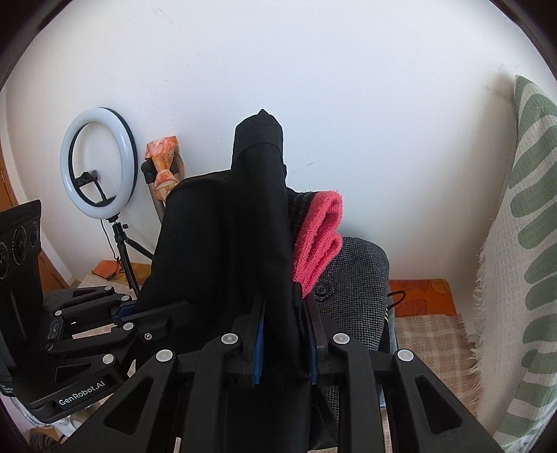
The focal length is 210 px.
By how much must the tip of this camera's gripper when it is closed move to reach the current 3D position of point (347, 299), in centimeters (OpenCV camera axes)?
(7.8, 3.2, 11.1)

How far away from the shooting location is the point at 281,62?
20.0 centimetres

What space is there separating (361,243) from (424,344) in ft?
0.68

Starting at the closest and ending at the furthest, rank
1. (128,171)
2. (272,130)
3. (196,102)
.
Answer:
(272,130), (196,102), (128,171)

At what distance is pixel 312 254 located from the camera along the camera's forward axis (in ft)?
0.35

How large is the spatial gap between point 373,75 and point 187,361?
312 millimetres

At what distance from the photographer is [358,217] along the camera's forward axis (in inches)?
12.78

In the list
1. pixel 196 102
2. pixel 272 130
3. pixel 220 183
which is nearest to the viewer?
pixel 272 130

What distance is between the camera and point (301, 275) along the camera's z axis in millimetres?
103

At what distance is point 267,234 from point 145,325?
0.323 feet

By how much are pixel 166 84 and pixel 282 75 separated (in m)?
0.19

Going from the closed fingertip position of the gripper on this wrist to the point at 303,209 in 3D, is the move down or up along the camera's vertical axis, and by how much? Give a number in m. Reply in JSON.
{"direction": "up", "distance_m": 0.053}

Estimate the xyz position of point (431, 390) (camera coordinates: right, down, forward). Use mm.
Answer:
(51, 50, 45)

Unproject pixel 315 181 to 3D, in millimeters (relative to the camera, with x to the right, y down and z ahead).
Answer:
(51, -88, 304)

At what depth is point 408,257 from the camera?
34.8cm

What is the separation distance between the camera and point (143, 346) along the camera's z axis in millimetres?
103

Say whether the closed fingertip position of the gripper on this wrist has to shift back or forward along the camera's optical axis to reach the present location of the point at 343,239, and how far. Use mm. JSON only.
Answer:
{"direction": "forward", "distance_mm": 166}

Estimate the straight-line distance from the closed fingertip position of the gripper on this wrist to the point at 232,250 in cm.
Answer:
4.5

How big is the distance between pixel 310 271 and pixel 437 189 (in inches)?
11.13

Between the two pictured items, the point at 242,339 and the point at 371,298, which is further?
the point at 371,298

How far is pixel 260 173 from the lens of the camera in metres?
0.10

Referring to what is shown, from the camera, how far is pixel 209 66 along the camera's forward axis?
21.2cm

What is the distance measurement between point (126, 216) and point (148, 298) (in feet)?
1.53

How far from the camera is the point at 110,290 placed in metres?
0.13

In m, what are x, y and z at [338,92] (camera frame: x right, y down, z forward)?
(0.072, -0.185, 0.213)

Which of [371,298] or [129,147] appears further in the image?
[129,147]

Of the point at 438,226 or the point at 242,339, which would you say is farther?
the point at 438,226
